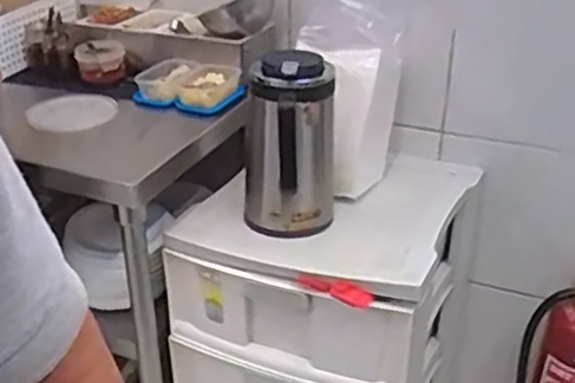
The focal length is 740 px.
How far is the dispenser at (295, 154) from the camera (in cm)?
111.1
